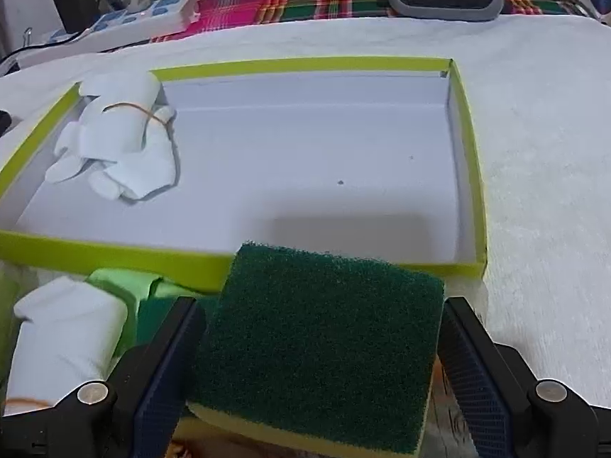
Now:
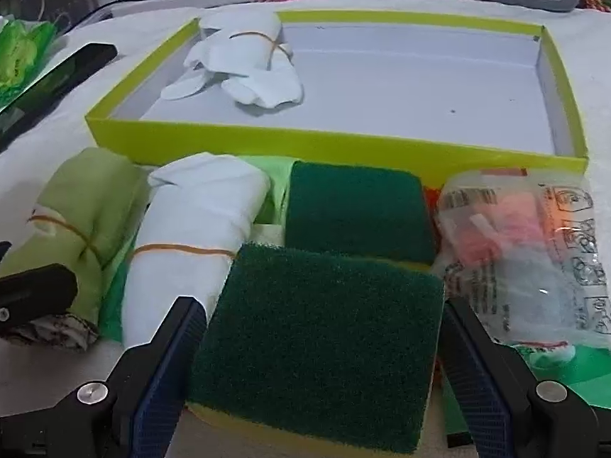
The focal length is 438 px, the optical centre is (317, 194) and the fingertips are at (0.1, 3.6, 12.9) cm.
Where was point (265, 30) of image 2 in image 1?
[138, 98]
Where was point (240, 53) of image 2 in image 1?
[109, 134]
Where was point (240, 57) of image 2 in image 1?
[109, 140]
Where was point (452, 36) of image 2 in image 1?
[345, 81]
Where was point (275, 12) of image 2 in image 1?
[153, 70]
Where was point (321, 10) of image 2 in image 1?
[202, 65]
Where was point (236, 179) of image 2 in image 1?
[88, 316]
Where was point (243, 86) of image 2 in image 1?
[108, 177]
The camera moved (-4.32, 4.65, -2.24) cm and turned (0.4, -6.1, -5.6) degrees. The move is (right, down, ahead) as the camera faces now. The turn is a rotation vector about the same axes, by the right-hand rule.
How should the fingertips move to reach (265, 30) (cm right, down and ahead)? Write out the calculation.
Match in image 1: (138, 98)
Lens distortion: too large to triangulate
Depth ~ 29.5 cm
Right of the camera ~ -3.7 cm
Down from the camera ~ -11.7 cm
Offset = (right, down, depth) - fingertips = (-3.7, -11.7, 29.5) - (0.1, 3.6, 12.9) = (-3.8, -15.3, 16.6) cm
Is that point where the fingertips would close? no
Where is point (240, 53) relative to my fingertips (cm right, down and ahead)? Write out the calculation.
Match in image 1: (109, 134)
Lens distortion: too large to triangulate
Depth ~ 27.2 cm
Right of the camera ~ -5.0 cm
Down from the camera ~ -9.2 cm
Offset = (right, down, depth) - fingertips = (-5.0, -9.2, 27.2) - (0.1, 3.6, 12.9) = (-5.1, -12.8, 14.3) cm
Is that point where the fingertips would close? no
